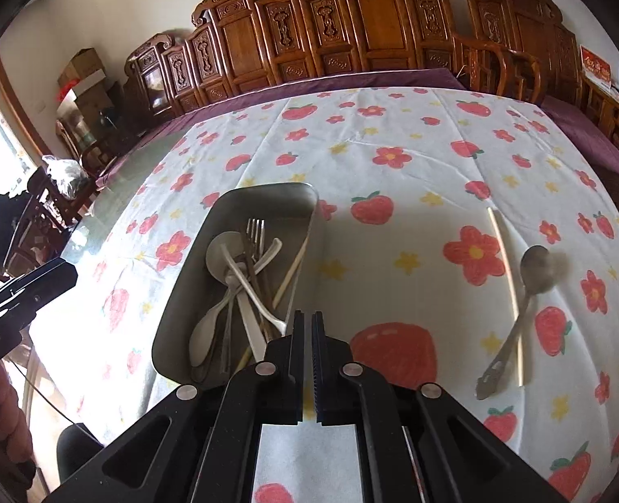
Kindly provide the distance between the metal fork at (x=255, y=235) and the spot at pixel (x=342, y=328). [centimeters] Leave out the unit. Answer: 13.0
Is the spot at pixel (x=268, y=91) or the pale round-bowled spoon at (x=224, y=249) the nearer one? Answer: pale round-bowled spoon at (x=224, y=249)
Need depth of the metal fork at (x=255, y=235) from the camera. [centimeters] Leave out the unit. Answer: 26.0
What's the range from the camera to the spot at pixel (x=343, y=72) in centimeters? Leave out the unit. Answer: 98.0
